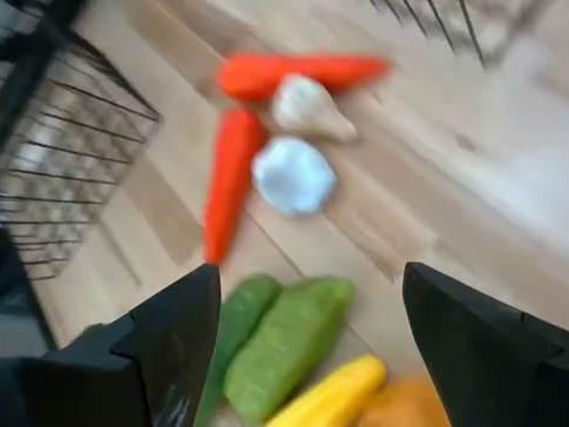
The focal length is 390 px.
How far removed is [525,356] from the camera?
6.2 cm

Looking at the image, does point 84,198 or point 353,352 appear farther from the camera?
point 84,198

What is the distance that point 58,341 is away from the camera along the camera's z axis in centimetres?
43.7

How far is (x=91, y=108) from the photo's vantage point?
483mm

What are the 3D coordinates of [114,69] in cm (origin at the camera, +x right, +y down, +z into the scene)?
(-21.4, -18.1, 47.5)

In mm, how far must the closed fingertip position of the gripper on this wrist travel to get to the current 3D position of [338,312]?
153

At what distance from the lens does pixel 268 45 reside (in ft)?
1.176

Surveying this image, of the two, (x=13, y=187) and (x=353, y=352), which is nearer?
(x=353, y=352)

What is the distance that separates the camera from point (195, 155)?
38.0 centimetres

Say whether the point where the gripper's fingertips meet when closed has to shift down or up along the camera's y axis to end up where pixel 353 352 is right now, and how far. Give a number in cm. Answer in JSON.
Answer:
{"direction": "down", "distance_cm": 7.9}

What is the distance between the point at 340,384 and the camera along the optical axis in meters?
0.244

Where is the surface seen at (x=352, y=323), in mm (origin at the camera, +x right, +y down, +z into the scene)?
(48, 78, 275)

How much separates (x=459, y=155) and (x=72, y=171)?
0.446 metres

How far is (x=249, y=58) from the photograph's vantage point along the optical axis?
0.323m

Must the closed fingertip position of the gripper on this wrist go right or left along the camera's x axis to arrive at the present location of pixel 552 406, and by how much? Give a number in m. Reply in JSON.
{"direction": "right", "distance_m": 0.032}

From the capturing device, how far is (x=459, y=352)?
0.263 feet

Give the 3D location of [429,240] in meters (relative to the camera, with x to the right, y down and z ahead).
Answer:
(0.097, 0.018, 0.260)

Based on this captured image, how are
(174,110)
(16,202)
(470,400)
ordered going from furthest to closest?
(16,202) > (174,110) > (470,400)

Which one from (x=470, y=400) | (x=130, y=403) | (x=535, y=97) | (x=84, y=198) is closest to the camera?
(x=130, y=403)

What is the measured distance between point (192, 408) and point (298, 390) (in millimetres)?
220

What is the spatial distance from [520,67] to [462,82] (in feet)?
0.114

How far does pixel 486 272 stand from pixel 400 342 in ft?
0.235

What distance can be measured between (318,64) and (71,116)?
1.216ft

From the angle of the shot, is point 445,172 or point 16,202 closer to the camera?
point 445,172

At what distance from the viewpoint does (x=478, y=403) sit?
74mm

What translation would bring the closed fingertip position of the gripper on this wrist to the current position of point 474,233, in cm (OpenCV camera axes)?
(11.4, -0.7, 13.8)

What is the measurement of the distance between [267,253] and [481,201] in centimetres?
16.3
